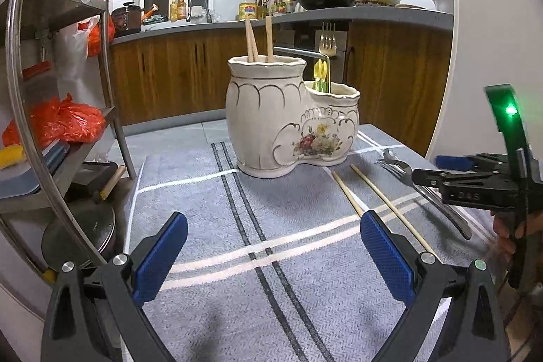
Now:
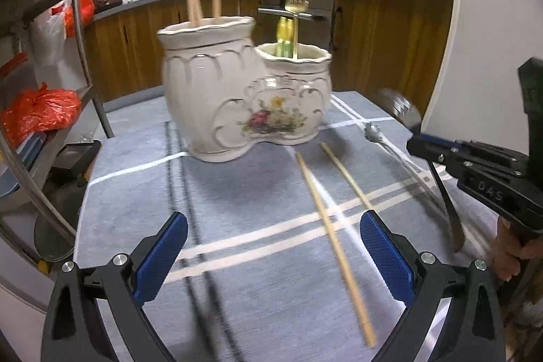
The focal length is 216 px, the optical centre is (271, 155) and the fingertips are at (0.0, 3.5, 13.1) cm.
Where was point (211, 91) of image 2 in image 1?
[275, 115]
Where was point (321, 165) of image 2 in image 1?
[353, 181]
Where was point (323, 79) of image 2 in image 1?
[354, 112]
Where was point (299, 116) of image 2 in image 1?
[337, 141]
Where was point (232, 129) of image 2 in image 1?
[286, 148]
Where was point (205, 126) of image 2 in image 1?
[266, 145]
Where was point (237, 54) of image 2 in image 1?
[296, 88]
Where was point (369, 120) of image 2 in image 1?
[385, 147]
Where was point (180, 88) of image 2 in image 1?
[249, 111]
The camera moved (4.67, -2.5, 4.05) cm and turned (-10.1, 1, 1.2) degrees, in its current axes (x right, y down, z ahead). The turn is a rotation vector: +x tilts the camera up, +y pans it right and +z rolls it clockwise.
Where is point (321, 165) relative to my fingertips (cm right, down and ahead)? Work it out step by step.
Same point in image 1: (353, 181)
Lens distortion: too large to triangulate
Estimated depth ≈ 21.6 cm
Right of the camera = (x - centre x) * depth / focal length = (321 - 271) * 21.6 / 216 = 5.0 cm
Down from the camera = (y - centre y) * depth / focal length = (165 - 155) * 21.6 / 216 = 1.0 cm
Offset = (right, down, depth) - fingertips = (5.0, 1.0, 21.6) - (0.0, 3.5, 13.1) = (5.0, -2.5, 8.5) cm
Would the fingertips close on that exact spot? no
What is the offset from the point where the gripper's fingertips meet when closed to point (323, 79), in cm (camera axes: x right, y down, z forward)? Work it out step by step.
Same point in image 1: (354, 112)
Lens distortion: too large to triangulate
Estimated depth ≈ 19.7 cm
Right of the camera ≈ 5.0 cm
Down from the camera ≈ -7.3 cm
Offset = (right, down, depth) - fingertips = (5.0, -7.3, 19.7) - (0.0, 3.5, 13.1) = (5.0, -10.8, 6.6) cm
Would the fingertips close on that exact spot? no
